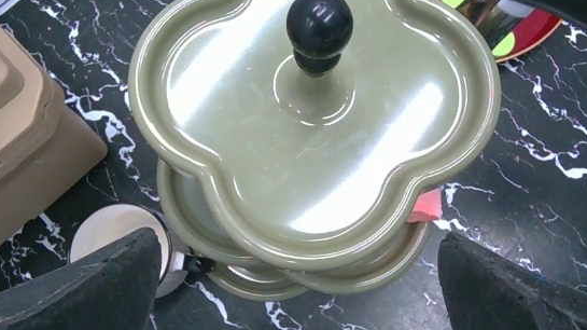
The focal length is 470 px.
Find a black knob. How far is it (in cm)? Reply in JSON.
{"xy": [321, 24], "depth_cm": 19.5}
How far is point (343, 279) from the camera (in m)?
0.341
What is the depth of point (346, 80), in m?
0.264
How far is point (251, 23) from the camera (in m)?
0.274
